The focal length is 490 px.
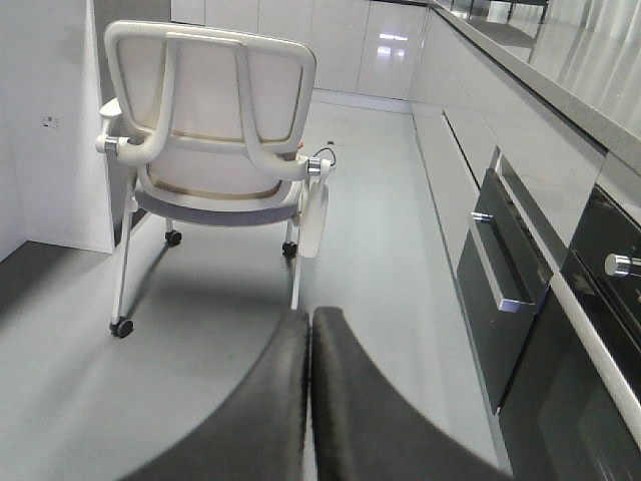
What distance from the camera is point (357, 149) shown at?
2943 millimetres

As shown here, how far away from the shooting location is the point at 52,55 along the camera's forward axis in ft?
4.68

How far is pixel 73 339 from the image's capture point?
137.1 centimetres

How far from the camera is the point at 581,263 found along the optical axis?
0.82 meters

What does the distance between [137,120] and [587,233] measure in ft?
2.99

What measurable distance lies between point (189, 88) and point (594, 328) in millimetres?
838

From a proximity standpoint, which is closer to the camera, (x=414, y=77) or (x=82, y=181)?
(x=82, y=181)

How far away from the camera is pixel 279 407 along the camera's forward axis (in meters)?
0.08

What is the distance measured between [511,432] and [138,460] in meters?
0.80

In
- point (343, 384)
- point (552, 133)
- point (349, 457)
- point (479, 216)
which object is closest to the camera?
point (349, 457)

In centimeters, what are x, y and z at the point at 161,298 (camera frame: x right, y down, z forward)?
(-46.2, 24.9, 155.6)

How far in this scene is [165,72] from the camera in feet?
3.23

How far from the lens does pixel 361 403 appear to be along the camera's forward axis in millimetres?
77

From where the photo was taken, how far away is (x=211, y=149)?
1093 millimetres

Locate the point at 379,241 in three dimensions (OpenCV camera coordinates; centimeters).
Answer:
(28.2, 9.0, 200.0)

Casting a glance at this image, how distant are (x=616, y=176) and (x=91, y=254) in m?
1.58

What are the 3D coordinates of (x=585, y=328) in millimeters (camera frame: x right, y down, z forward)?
(413, 164, 748)

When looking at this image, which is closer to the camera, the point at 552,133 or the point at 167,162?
the point at 552,133

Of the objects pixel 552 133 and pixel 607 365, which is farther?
pixel 552 133

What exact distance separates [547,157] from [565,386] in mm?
444

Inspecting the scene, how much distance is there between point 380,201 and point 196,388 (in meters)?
1.33

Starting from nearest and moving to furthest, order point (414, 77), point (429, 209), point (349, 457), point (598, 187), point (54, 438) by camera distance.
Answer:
1. point (349, 457)
2. point (598, 187)
3. point (54, 438)
4. point (429, 209)
5. point (414, 77)

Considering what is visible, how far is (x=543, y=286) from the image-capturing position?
957mm
